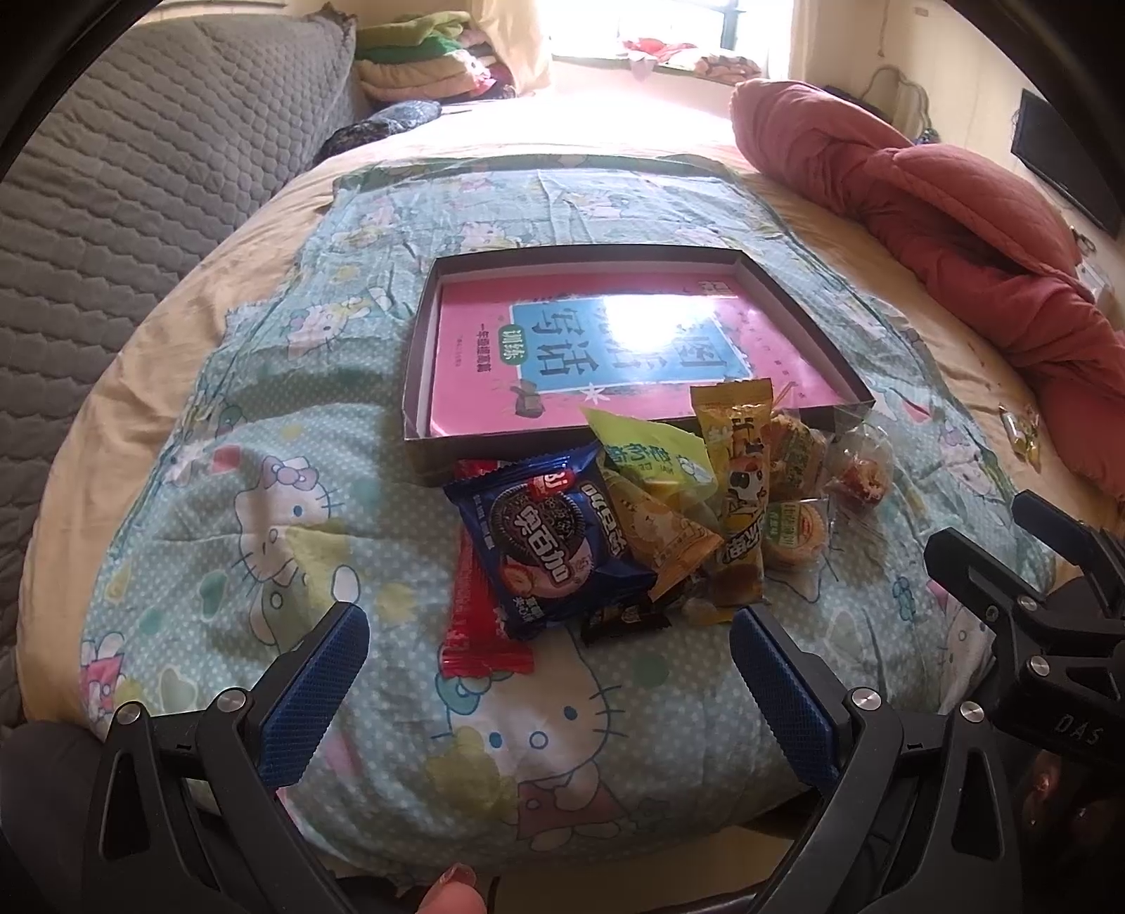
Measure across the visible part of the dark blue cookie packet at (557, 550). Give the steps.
Real span ≈ 6.9 cm
Edge pixels: (519, 462), (585, 613)
Apparent span = √((585 - 519)² + (613 - 462)²) = 165 px
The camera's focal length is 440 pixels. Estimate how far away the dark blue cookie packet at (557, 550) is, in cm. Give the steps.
Depth = focal length · real span / apparent span = 440 · 6.9 / 165 = 18.4 cm
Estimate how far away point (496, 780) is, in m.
0.14
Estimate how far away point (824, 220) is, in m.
0.55
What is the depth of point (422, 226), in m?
0.44
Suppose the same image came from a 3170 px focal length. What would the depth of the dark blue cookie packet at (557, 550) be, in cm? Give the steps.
Depth = focal length · real span / apparent span = 3170 · 6.9 / 165 = 132.6 cm
